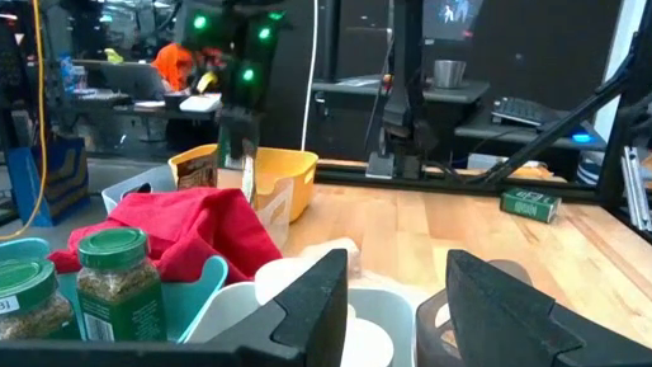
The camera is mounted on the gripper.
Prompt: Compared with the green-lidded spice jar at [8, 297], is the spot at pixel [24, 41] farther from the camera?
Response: yes

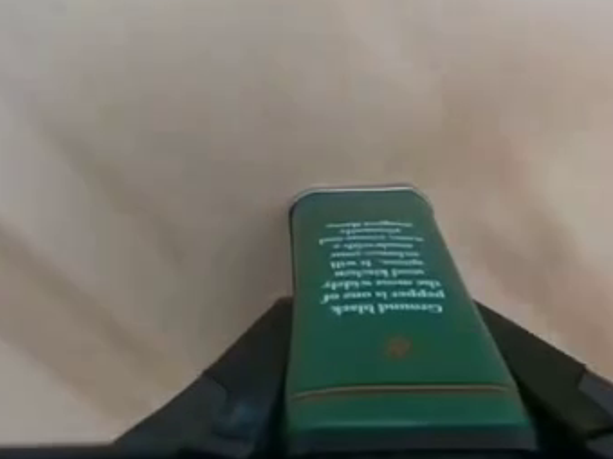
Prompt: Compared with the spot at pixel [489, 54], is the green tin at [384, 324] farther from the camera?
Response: no

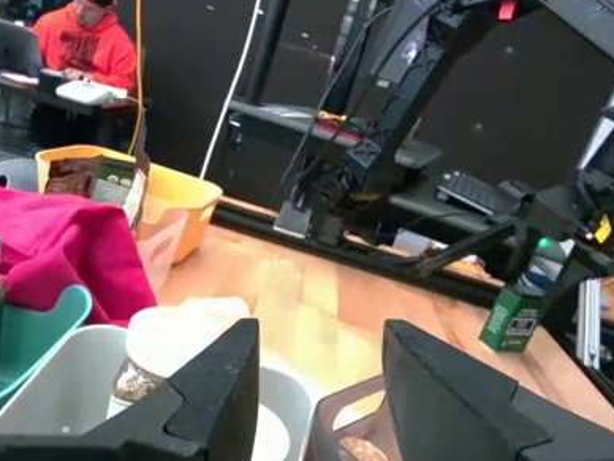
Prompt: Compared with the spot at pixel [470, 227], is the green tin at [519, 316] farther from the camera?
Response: no

